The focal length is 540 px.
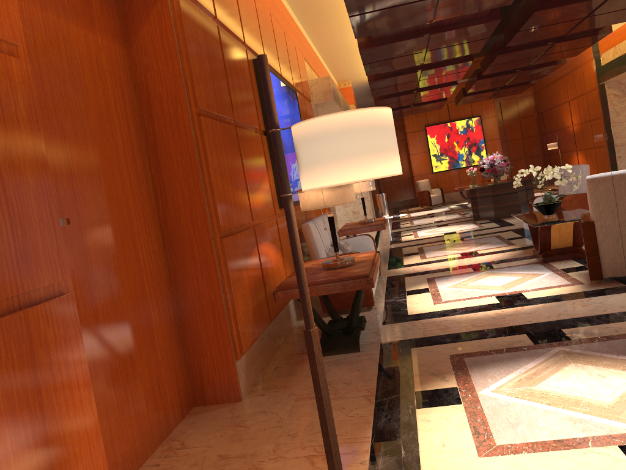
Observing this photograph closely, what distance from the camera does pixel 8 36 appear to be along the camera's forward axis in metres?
1.76

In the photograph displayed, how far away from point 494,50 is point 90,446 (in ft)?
36.5

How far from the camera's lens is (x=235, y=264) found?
3.65 metres

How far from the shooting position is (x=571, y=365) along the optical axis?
10.2ft

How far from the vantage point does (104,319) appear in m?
2.68

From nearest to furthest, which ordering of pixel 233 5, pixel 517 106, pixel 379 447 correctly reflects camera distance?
pixel 379 447 → pixel 233 5 → pixel 517 106

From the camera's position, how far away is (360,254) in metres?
4.91

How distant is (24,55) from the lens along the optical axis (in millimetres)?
1855

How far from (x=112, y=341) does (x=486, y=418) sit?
189cm

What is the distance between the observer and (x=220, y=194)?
11.8 ft

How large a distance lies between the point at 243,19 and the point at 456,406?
12.6 feet

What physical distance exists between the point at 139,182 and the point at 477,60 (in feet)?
47.3

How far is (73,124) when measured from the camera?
8.84ft

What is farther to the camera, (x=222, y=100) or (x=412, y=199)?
(x=412, y=199)

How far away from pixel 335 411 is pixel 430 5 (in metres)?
5.45

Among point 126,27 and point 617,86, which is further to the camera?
point 617,86

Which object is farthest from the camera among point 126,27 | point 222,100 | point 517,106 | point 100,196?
point 517,106

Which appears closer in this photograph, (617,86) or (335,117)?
(335,117)

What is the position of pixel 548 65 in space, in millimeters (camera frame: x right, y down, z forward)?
(5858, -3663, 13464)

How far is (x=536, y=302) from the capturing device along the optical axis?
4.55 metres

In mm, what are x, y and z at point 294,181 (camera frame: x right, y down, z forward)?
(-199, -351, 5982)

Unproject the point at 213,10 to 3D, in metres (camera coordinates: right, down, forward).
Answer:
(-0.76, -1.55, 4.14)

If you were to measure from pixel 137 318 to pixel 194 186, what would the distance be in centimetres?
88
